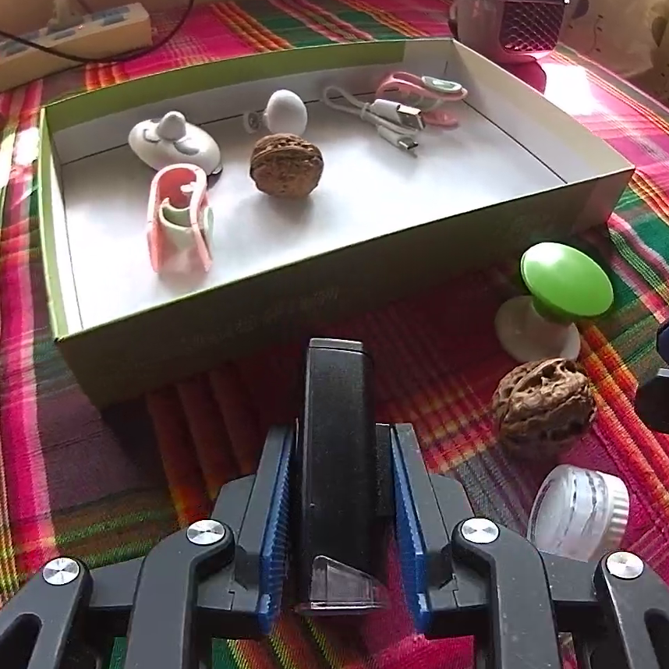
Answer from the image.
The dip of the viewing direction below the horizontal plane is 53 degrees.
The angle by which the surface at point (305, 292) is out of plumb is 1 degree.
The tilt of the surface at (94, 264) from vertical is 87 degrees.
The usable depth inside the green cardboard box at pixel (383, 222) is 35mm.
